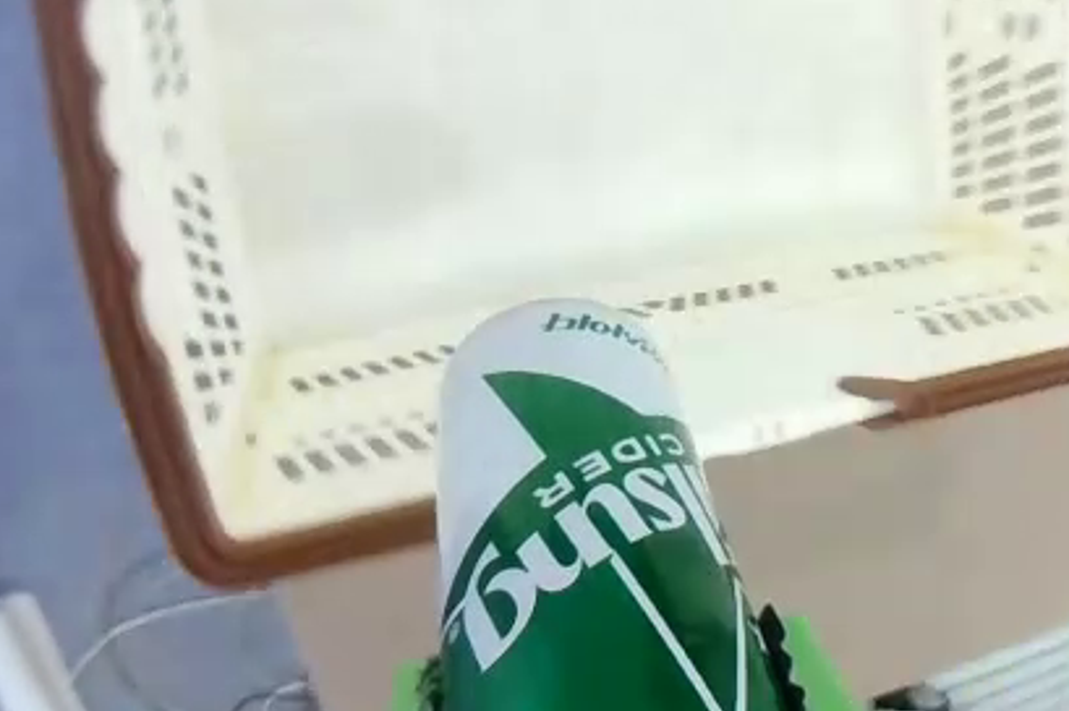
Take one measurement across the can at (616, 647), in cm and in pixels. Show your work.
True size: about 4.6 cm
Endpoints: (442, 673), (755, 627)
Size in pixels = sqrt((755 - 442)^2 + (673 - 627)^2) = 316 px
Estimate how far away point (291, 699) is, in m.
1.574
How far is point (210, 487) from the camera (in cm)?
26.5
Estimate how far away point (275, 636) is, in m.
1.523
